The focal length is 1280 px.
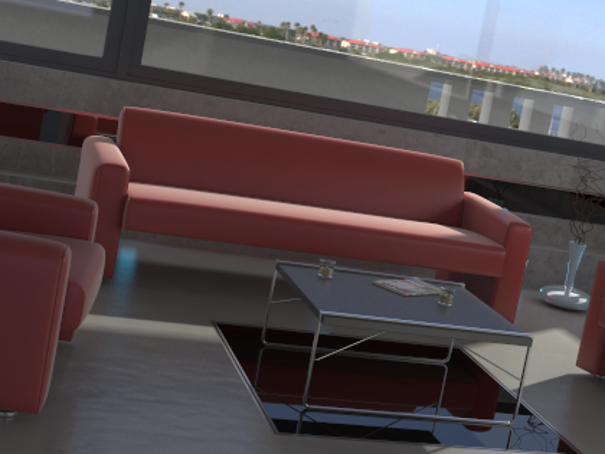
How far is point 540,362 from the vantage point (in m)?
7.08

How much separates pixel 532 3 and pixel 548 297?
2196 mm

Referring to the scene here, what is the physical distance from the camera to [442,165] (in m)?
8.32

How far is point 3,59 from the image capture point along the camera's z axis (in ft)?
27.6

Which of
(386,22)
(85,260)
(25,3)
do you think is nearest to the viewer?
(85,260)

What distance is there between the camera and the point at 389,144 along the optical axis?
9.02 metres

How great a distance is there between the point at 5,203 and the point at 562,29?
498 centimetres

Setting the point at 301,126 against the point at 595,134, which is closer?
the point at 301,126

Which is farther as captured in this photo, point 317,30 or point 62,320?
point 317,30

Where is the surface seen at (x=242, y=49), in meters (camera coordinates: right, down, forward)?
(-0.40, -1.21, 8.80)

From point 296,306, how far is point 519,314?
1654 mm

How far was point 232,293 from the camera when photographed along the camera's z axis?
293 inches

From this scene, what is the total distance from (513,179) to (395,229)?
2.16 m

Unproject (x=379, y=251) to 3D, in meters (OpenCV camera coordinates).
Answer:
(0.44, 0.14, 7.35)

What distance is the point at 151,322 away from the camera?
258 inches

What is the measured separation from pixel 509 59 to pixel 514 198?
3.34ft

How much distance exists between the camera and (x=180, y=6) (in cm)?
864

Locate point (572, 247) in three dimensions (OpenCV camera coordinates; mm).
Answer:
(1848, 140, 8623)

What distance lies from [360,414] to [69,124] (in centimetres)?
367

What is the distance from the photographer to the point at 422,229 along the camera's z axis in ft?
24.9

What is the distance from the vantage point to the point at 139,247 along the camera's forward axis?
8.22m

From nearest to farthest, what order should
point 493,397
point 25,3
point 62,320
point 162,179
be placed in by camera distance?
point 62,320 < point 493,397 < point 162,179 < point 25,3

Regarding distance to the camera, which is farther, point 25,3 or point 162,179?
point 25,3
